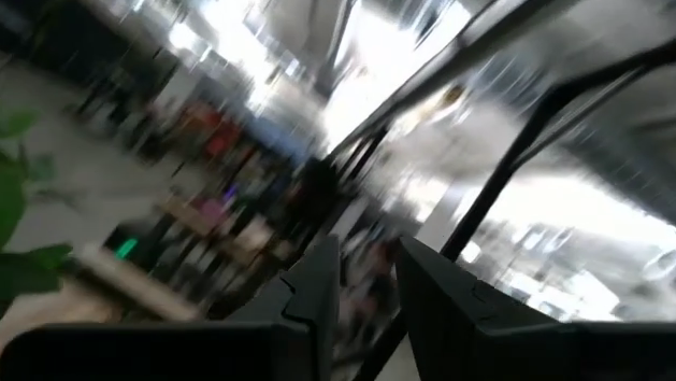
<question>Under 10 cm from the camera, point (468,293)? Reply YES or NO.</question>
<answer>YES</answer>
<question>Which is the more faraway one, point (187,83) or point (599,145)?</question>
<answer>point (187,83)</answer>
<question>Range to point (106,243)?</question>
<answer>216 cm</answer>
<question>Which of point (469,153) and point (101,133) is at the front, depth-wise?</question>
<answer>point (469,153)</answer>
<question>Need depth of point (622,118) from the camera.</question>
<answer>212 cm</answer>
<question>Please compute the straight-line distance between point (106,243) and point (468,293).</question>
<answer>257 cm</answer>
